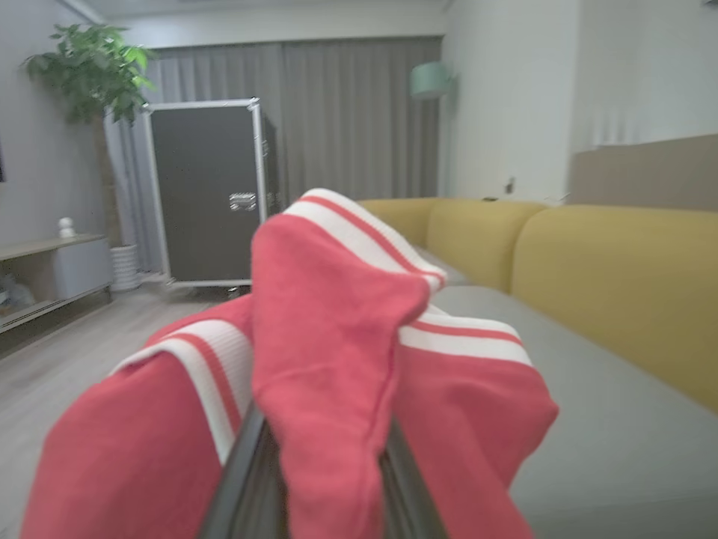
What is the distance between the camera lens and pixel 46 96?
7.566 ft

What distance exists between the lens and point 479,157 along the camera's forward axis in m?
2.693

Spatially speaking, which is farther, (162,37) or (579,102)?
(162,37)

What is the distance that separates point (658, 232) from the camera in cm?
95.7

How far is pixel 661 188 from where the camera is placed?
1296 millimetres

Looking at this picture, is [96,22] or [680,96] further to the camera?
[96,22]

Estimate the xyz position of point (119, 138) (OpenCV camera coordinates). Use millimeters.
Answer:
(-2184, -1210, 3138)

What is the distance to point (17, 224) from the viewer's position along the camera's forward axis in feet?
6.672

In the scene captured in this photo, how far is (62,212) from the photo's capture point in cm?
242.9

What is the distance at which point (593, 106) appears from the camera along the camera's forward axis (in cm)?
169.7

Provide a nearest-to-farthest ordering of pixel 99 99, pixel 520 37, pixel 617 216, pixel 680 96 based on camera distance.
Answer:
pixel 617 216 < pixel 680 96 < pixel 520 37 < pixel 99 99

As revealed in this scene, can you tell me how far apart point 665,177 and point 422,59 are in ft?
8.910

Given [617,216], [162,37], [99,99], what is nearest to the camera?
[617,216]

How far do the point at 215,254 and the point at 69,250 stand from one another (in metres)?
0.872

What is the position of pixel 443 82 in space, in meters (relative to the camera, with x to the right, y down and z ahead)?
(0.645, -1.448, 2.973)

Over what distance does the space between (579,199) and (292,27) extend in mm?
2826

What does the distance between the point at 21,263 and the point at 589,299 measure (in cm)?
277.9

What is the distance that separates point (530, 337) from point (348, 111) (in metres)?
2.975

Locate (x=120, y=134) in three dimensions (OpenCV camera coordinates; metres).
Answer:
(-2.175, -1.247, 3.148)

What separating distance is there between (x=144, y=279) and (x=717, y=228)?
354.3 centimetres

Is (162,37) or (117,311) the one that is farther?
(162,37)

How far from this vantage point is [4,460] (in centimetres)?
93.9

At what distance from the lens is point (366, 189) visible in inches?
141.07
